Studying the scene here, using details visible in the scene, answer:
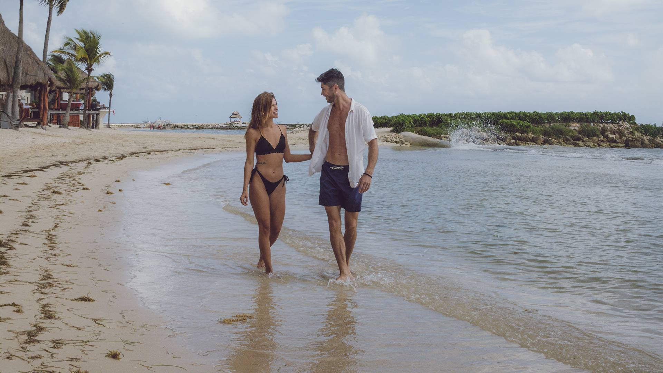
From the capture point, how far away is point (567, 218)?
8.40 meters

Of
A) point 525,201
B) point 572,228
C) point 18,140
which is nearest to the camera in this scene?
point 572,228

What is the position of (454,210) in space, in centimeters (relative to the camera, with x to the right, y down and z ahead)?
(249, 48, 914)

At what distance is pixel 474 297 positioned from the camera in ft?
13.6

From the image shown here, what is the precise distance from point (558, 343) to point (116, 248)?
14.1ft

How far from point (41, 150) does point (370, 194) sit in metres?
10.5

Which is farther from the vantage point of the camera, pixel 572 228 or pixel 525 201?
pixel 525 201

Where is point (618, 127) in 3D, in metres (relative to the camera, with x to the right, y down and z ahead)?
(34.18, -6.96, 53.88)

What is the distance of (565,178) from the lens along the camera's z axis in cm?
1619

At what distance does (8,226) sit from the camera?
4801 mm

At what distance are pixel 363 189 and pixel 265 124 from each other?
3.66ft

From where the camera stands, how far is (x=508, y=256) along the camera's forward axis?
18.7 ft

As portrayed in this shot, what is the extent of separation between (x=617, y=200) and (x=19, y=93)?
34.9 meters

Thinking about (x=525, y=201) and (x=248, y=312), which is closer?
(x=248, y=312)

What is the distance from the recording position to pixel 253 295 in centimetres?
385

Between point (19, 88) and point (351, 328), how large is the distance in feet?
89.4

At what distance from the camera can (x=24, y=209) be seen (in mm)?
5695

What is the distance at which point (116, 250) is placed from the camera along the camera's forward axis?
4.81 metres

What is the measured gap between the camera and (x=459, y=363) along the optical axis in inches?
109

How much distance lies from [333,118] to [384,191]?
25.7 ft

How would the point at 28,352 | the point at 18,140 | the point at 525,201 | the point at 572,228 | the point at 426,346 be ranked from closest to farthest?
the point at 28,352
the point at 426,346
the point at 572,228
the point at 525,201
the point at 18,140

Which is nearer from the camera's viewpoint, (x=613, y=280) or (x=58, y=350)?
(x=58, y=350)

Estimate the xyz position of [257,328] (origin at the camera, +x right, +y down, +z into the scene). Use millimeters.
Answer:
(-506, 978, 3111)
